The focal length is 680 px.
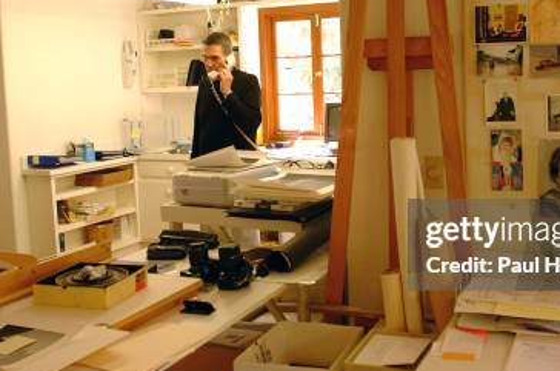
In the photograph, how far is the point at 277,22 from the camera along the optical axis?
5.98 m

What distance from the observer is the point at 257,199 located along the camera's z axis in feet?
9.05

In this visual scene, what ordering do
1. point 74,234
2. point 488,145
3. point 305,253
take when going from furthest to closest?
point 74,234
point 305,253
point 488,145

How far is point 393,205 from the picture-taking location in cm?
243

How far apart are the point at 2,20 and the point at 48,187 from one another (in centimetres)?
122

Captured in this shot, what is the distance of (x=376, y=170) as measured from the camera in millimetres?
2486

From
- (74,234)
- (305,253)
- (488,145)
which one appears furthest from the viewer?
(74,234)

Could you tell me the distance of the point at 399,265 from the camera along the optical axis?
2.27 meters

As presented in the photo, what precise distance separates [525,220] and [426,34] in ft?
2.35

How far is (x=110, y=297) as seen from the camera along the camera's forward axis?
78.4 inches

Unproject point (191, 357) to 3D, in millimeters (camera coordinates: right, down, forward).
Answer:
(-300, 589, 2418)

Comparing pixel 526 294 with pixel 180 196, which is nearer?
pixel 526 294

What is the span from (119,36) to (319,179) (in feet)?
12.0

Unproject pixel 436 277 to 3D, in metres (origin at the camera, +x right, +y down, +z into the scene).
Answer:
(0.50, 0.30, 2.20)

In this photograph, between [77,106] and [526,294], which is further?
[77,106]

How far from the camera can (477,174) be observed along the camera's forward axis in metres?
2.29

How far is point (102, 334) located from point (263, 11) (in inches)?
182

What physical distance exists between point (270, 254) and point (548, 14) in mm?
1306

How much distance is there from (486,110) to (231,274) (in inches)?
39.7

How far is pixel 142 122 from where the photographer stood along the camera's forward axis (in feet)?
20.5

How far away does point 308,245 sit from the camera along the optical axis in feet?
9.05

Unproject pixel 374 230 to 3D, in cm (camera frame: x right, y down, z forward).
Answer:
(35, 16, 253)

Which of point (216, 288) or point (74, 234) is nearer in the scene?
point (216, 288)
